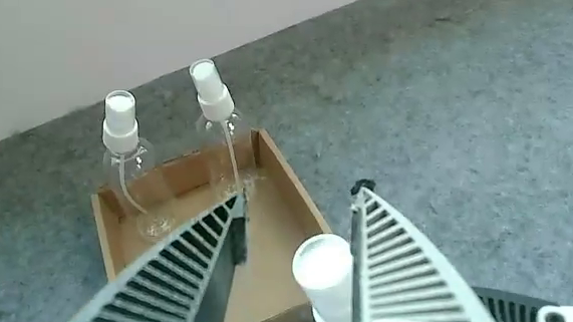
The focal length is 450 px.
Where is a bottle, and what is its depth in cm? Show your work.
Location: (141, 189)
Endpoints: (106, 176), (153, 157)
Size in the image = √((153 - 106)² + (176 - 157)²) = 51 px
Actual size ≈ 3.6 cm
Distance = focal length · actual size / size in the image = 450 · 3.6 / 51 = 31.8 cm
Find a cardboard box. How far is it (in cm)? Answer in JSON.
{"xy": [275, 242], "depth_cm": 36.4}
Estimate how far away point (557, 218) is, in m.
0.357
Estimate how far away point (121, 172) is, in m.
0.321
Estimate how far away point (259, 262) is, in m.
0.354
